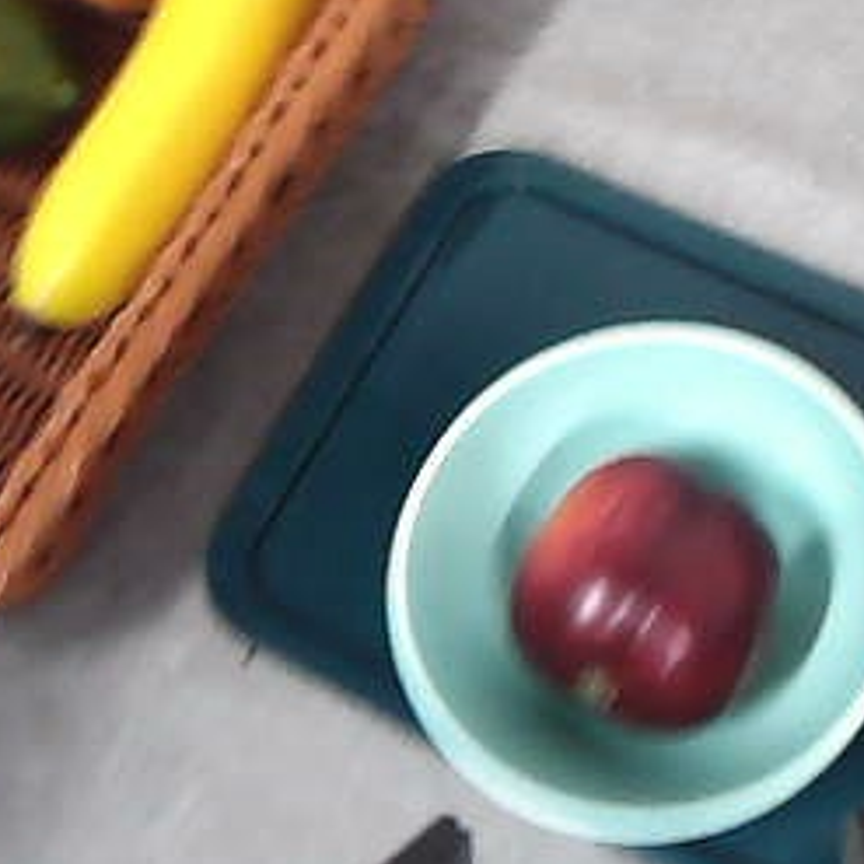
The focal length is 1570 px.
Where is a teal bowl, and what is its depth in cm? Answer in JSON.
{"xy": [834, 645], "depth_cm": 37.2}
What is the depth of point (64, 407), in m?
0.388
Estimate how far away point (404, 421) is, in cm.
44.3
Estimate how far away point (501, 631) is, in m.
0.397
